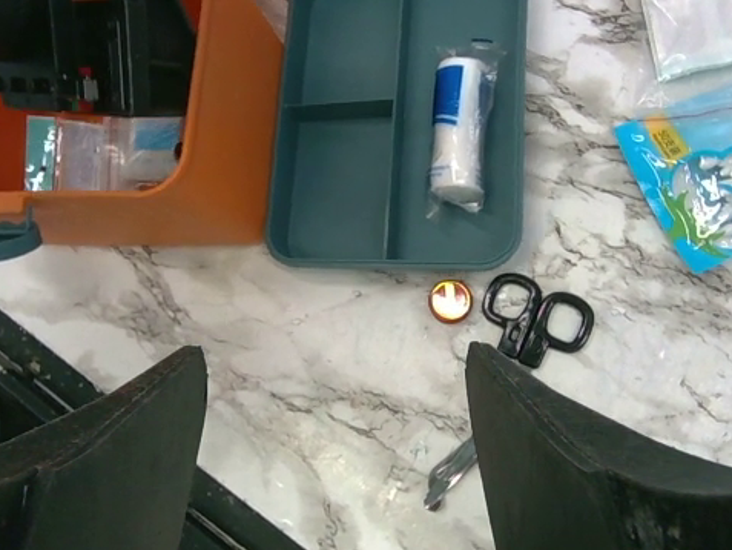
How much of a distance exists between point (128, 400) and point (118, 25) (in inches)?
8.51

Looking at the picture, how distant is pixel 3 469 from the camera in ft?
0.25

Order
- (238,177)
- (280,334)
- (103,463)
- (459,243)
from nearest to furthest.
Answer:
(103,463)
(238,177)
(459,243)
(280,334)

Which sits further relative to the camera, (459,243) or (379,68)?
(379,68)

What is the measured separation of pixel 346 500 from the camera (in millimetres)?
362

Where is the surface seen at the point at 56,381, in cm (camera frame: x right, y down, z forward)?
(-23.1, 7.9, 44.2)

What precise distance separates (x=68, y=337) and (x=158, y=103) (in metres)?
0.23

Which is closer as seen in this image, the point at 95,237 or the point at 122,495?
the point at 122,495

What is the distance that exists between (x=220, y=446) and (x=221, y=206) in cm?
16.0

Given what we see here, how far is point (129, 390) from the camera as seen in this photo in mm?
110

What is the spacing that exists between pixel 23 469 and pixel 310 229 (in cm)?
32.8

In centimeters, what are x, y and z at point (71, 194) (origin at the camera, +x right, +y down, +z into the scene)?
(-14.8, -4.0, 29.9)

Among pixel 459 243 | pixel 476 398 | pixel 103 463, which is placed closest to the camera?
pixel 103 463

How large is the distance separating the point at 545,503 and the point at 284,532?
12.51 inches

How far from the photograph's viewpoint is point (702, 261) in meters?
0.32

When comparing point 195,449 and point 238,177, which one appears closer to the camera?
point 195,449

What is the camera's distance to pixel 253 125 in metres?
0.36

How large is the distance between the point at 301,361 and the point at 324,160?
0.14m

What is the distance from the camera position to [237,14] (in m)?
0.32

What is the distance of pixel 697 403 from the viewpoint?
0.32m

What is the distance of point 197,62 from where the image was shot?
11.39 inches

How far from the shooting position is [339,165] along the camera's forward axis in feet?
1.32

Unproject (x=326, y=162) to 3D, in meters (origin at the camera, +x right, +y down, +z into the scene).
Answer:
(-0.027, -0.076, 0.406)
